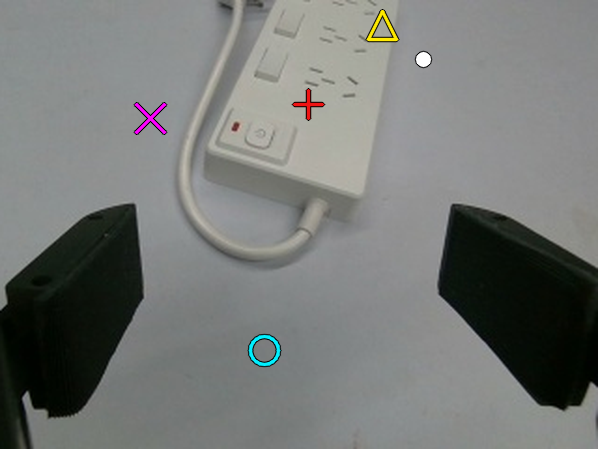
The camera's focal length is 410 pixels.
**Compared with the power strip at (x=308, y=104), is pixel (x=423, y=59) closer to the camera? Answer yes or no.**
No

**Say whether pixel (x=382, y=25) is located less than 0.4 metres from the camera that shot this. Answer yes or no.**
Yes

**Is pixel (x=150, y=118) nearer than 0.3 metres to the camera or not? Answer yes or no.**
Yes

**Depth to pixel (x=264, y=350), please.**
0.184 metres

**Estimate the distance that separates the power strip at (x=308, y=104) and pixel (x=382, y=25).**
0.098 metres

